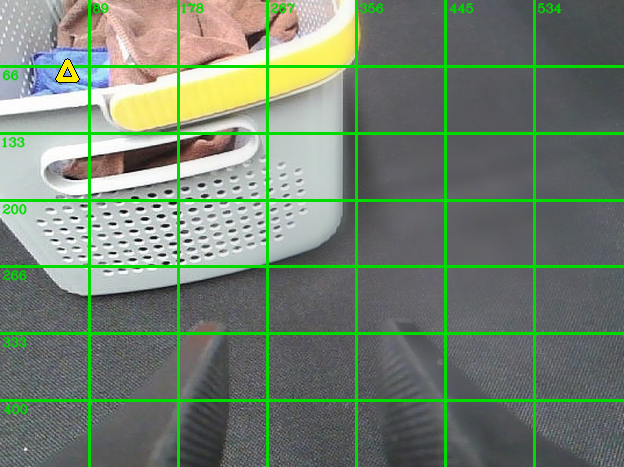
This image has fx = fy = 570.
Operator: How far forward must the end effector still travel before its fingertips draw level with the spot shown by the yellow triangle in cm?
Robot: 40.3 cm
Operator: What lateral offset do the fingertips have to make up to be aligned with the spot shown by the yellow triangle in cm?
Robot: left by 19.1 cm
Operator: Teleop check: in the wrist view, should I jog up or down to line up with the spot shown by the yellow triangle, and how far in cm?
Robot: up by 1.1 cm
